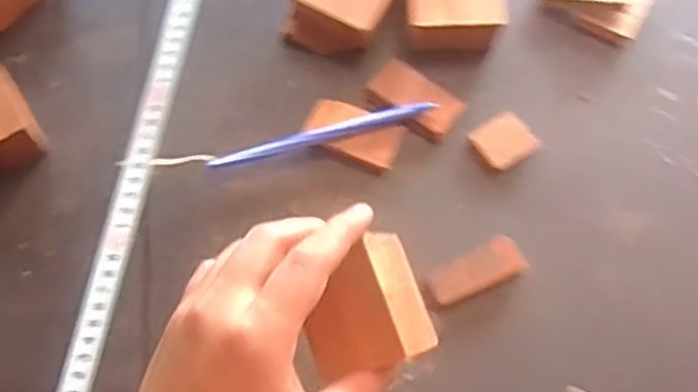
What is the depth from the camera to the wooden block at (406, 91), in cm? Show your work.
Edges: (376, 74), (452, 127)
True size across the line of sight ≈ 5.7 cm
Size in pixels = √((452 - 376)² + (127 - 74)²) = 93 px
Focal length ≈ 750 px
Distance from the camera = focal length × true size / size in pixels = 750 × 5.7 / 93 = 46.0 cm
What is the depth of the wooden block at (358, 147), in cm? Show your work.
Edges: (309, 113), (398, 153)
True size across the line of sight ≈ 5.9 cm
Size in pixels = √((398 - 309)² + (153 - 113)²) = 98 px
Distance from the camera = focal length × true size / size in pixels = 750 × 5.9 / 98 = 45.2 cm
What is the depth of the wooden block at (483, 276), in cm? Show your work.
Edges: (430, 298), (519, 250)
True size across the line of sight ≈ 5.8 cm
Size in pixels = √((519 - 430)² + (298 - 250)²) = 101 px
Distance from the camera = focal length × true size / size in pixels = 750 × 5.8 / 101 = 43.1 cm
